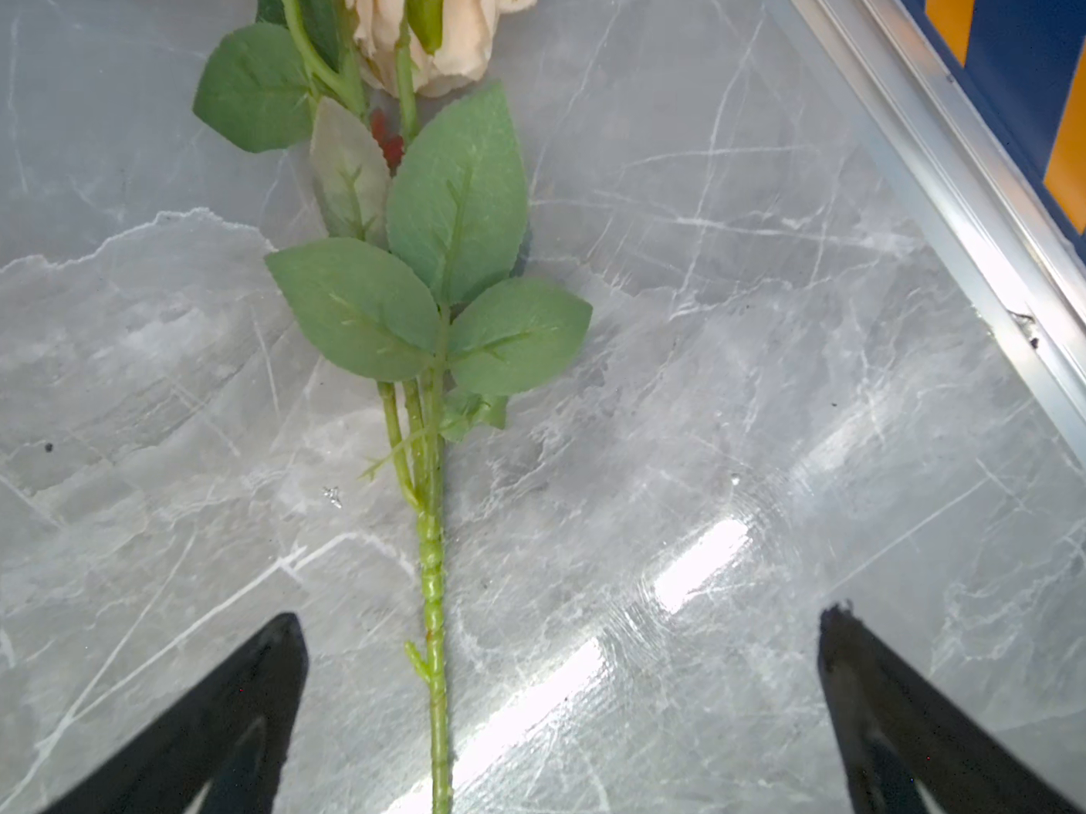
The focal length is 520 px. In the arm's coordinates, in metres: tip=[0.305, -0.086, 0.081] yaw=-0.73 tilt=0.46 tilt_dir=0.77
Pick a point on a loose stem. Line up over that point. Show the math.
Loose stem: at (433, 535)
Going straight down, the gripper lands at: (557, 514)
Offset right in the image ≈ -0.036 m
Offset up in the image ≈ -0.002 m
Image right, in the arm's axes = (cos(yaw), sin(yaw)) = (cos(-0.73), sin(-0.73)) = (0.745, -0.667)
Image up, in the arm's axes = (-sin(yaw), cos(yaw)) = (0.667, 0.745)
Move = offset right × image right + offset up × image up = -0.036 × (0.745, -0.667) + (-0.002) × (0.667, 0.745) = (-0.028, 0.023) m
Target = tip + move = (0.305, -0.086) + (-0.028, 0.023) = (0.277, -0.063) m
Length of the move = √((-0.028)² + 0.023²) = 0.036 m
Lined up to begin with (within 0.02 m)? 0.036 ≥ 0.02, so no
